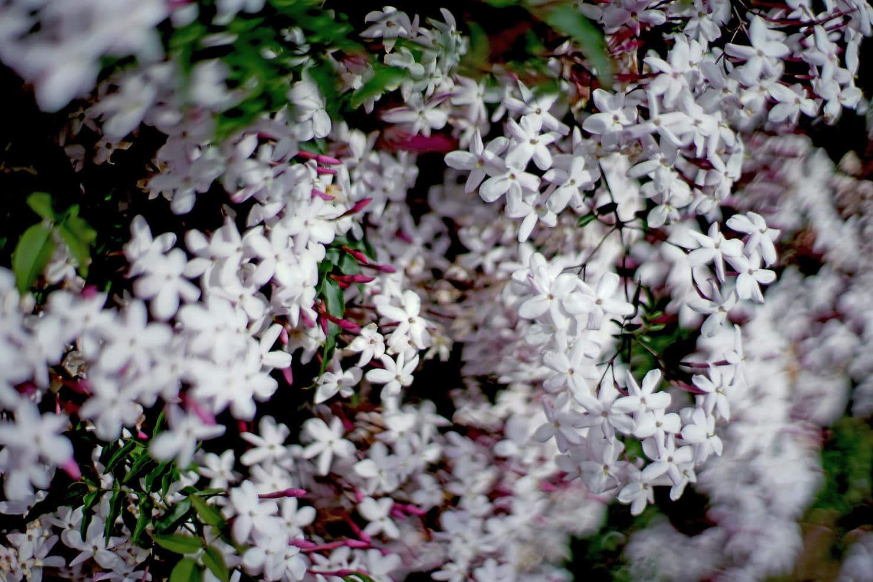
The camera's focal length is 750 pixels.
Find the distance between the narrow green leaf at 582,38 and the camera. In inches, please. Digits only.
10
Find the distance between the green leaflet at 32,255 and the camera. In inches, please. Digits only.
10
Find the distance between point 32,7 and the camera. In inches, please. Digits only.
8
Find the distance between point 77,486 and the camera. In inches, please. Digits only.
13
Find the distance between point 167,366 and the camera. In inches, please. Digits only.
11
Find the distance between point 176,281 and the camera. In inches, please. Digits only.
11
